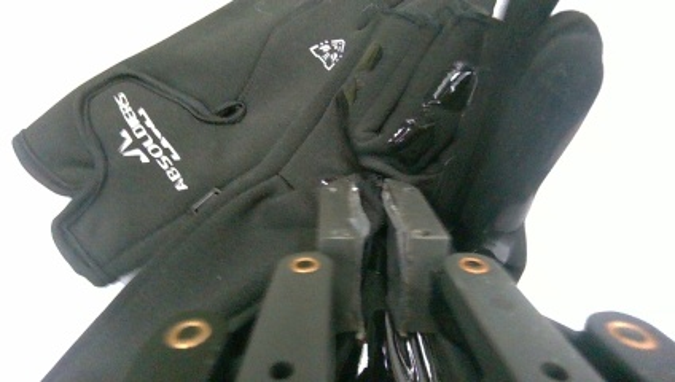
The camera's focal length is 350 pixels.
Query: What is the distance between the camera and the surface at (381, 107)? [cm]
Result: 11.4
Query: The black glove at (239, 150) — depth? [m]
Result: 0.130
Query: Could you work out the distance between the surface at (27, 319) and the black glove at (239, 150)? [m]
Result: 0.095
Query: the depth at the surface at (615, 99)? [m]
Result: 0.129
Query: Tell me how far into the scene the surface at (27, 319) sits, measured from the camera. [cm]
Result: 12.2
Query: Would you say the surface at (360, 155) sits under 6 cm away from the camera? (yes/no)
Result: No
